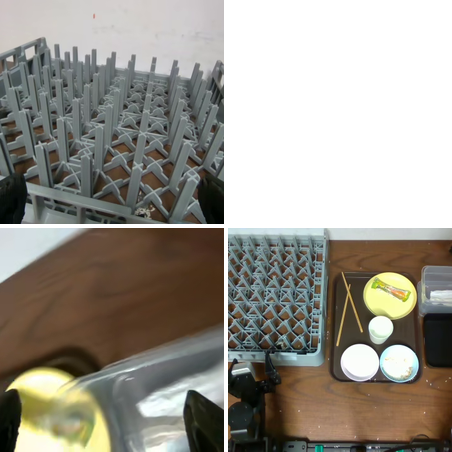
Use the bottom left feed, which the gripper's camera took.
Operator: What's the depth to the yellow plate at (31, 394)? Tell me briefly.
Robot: Looks like 331 millimetres.
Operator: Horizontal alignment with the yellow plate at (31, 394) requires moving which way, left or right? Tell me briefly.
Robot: Looks like left.
